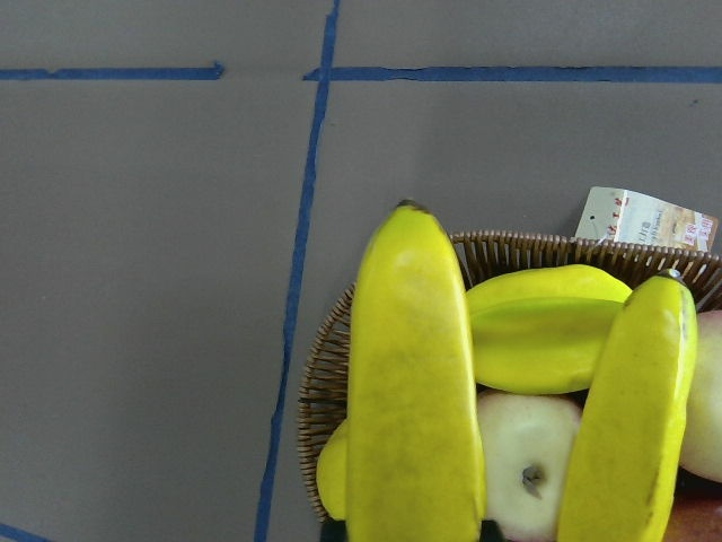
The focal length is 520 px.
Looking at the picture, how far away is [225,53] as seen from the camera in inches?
16.41

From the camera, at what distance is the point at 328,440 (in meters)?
0.302

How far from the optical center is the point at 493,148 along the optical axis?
34.9cm

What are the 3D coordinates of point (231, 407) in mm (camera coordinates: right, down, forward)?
(-98, 104, 392)

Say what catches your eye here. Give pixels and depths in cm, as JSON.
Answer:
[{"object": "pale apple", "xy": [525, 463], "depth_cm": 25.4}, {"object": "starfruit", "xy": [542, 329], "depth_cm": 26.6}]

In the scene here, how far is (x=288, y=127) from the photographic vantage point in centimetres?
39.6

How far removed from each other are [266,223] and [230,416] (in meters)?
0.148

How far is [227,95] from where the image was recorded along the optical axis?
1.357 feet

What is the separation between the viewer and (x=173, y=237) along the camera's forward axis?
0.418 metres

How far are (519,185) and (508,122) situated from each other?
0.044m

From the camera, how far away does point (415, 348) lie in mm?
139

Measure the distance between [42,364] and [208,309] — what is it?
17.0 cm

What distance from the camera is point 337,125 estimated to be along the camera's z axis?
38.3 cm

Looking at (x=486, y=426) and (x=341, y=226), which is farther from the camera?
(x=341, y=226)

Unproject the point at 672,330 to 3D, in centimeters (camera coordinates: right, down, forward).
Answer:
(13.2, 2.6, 22.1)

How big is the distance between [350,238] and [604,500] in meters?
0.225

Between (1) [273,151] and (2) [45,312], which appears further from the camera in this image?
(2) [45,312]

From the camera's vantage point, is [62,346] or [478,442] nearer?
[478,442]
